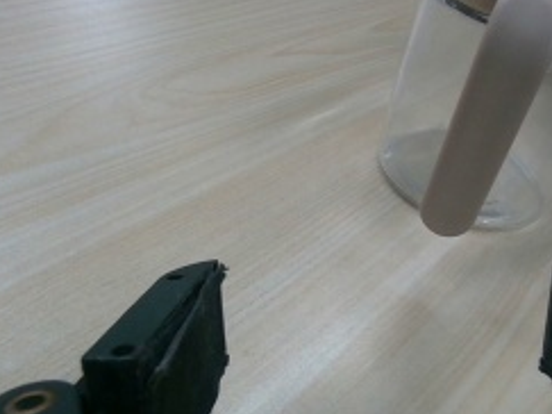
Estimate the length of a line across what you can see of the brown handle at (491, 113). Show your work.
Actual size ≈ 1.6 cm
Edges: (459, 100), (518, 125)
Apparent size = √((518 - 459)² + (125 - 100)²) = 64 px
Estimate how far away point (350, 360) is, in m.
0.142
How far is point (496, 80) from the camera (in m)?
0.120
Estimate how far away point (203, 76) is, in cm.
23.8
